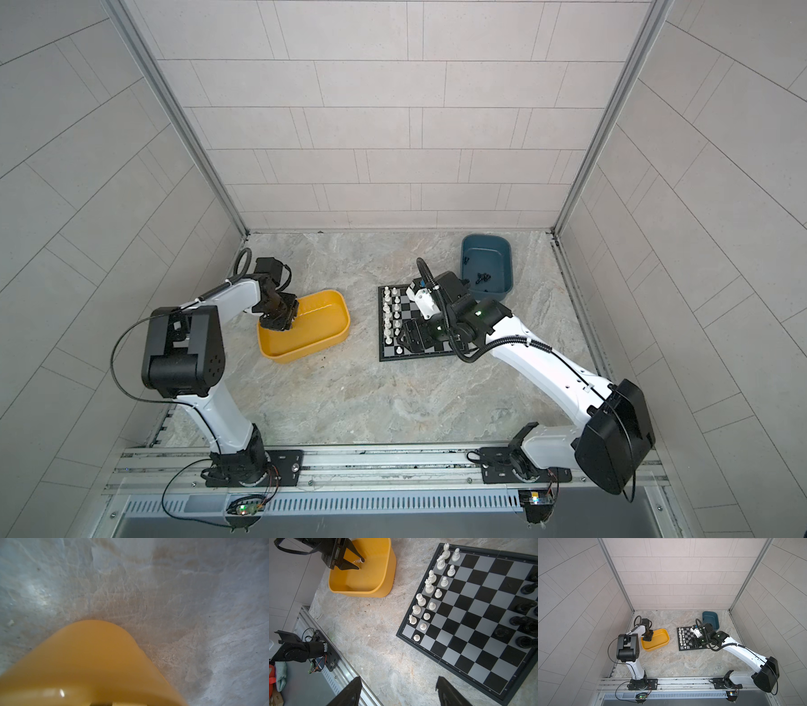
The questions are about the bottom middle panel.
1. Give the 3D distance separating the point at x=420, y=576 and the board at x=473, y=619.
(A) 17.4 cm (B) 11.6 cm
A
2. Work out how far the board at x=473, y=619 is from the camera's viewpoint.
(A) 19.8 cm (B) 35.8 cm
A
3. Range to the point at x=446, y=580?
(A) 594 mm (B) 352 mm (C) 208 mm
C
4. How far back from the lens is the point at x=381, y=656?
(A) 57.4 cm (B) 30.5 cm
B
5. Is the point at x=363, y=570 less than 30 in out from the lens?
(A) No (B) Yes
B
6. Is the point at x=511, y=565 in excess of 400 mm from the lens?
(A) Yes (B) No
B
